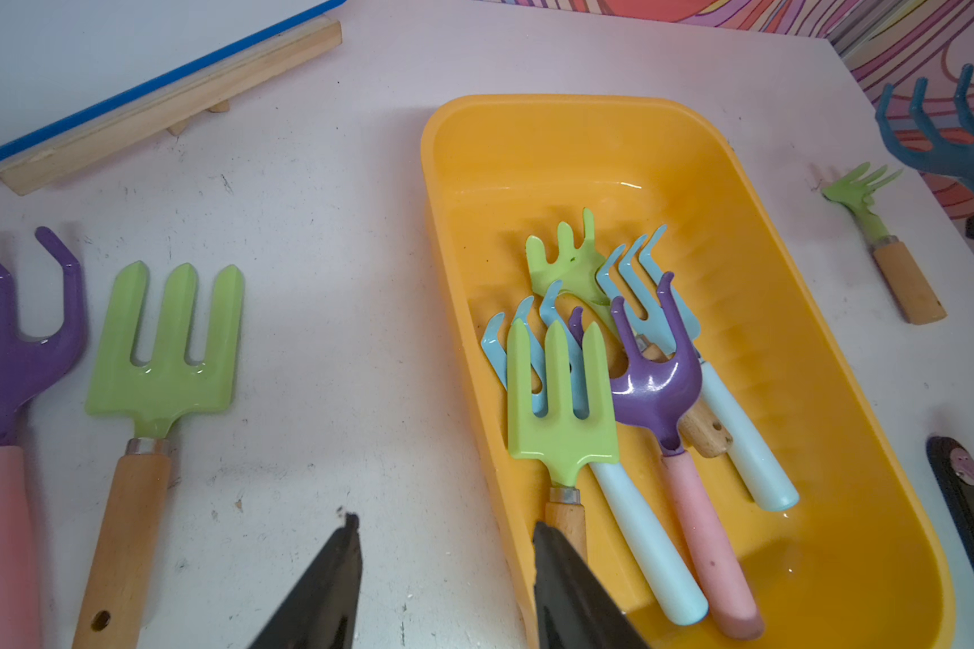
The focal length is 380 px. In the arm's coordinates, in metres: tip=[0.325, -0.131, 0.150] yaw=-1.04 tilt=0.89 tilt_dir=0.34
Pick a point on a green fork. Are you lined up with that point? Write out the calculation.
Green fork: at (168, 388)
Going straight down, the gripper lands at: (389, 524)
Error right in the image: about -0.127 m
Error up in the image: about 0.066 m
Image right, in the arm's axes = (cos(yaw), sin(yaw)) = (cos(-1.04), sin(-1.04)) = (0.506, -0.862)
Image up, in the arm's axes = (-sin(yaw), cos(yaw)) = (0.862, 0.506)
Move = error right * image right + error up * image up = -0.127 * (0.506, -0.862) + 0.066 * (0.862, 0.506) = (-0.007, 0.143) m
Goal = tip + move = (0.325, -0.131) + (-0.007, 0.143) = (0.318, 0.012) m
Distance to move = sqrt((-0.007)^2 + 0.143^2) = 0.143 m
Lined up (within 0.02 m)? 0.143 >= 0.02, so no
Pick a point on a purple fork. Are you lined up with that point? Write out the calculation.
Purple fork: at (17, 364)
Going straight down, the gripper lands at: (389, 524)
Error right in the image: about -0.198 m
Error up in the image: about 0.074 m
Image right, in the arm's axes = (cos(yaw), sin(yaw)) = (cos(-1.04), sin(-1.04)) = (0.506, -0.862)
Image up, in the arm's axes = (-sin(yaw), cos(yaw)) = (0.862, 0.506)
Move = error right * image right + error up * image up = -0.198 * (0.506, -0.862) + 0.074 * (0.862, 0.506) = (-0.036, 0.208) m
Goal = tip + move = (0.325, -0.131) + (-0.036, 0.208) = (0.289, 0.077) m
Distance to move = sqrt((-0.036)^2 + 0.208^2) = 0.211 m
Lined up (within 0.02 m)? 0.211 >= 0.02, so no
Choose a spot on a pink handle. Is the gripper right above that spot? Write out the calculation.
Pink handle: at (723, 584)
Going straight down, the gripper lands at: (389, 524)
Error right in the image: about 0.197 m
Error up in the image: about -0.032 m
Image right, in the arm's axes = (cos(yaw), sin(yaw)) = (cos(-1.04), sin(-1.04)) = (0.506, -0.862)
Image up, in the arm's axes = (-sin(yaw), cos(yaw)) = (0.862, 0.506)
Move = error right * image right + error up * image up = 0.197 * (0.506, -0.862) + (-0.032) * (0.862, 0.506) = (0.072, -0.186) m
Goal = tip + move = (0.325, -0.131) + (0.072, -0.186) = (0.397, -0.317) m
Distance to move = sqrt(0.072^2 + (-0.186)^2) = 0.199 m
Lined up (within 0.02 m)? 0.199 >= 0.02, so no
